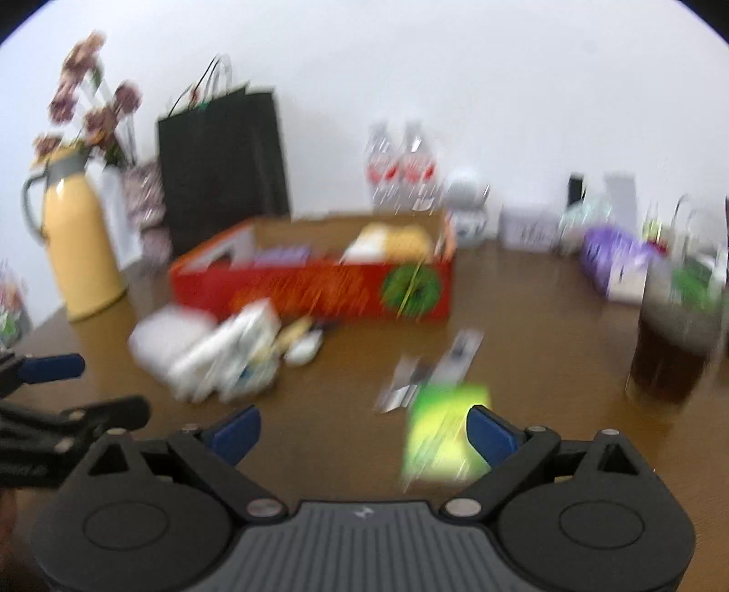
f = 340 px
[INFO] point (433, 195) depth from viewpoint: 55.8cm
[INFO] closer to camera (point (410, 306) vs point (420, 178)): point (410, 306)
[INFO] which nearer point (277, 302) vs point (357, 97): point (277, 302)
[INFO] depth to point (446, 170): 57.3cm
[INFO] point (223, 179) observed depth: 54.2cm
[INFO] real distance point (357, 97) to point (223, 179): 29.3cm
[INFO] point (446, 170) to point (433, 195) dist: 7.0cm
